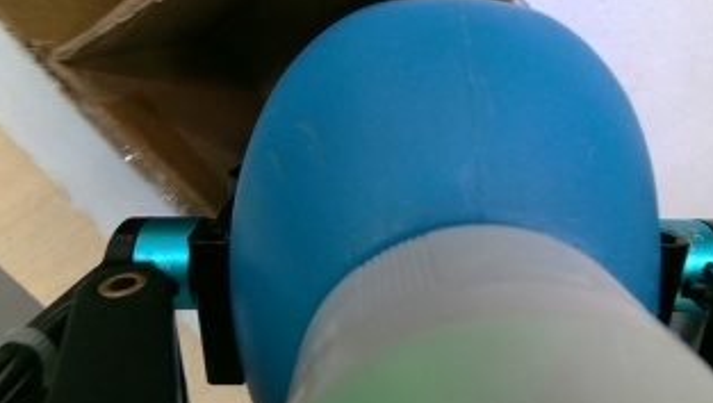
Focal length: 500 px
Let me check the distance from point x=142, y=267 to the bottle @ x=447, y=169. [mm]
59 mm

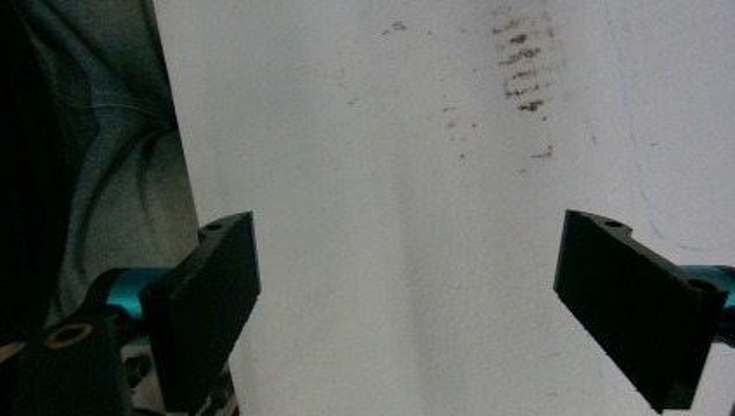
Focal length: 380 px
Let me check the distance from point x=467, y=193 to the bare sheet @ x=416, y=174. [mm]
36 mm

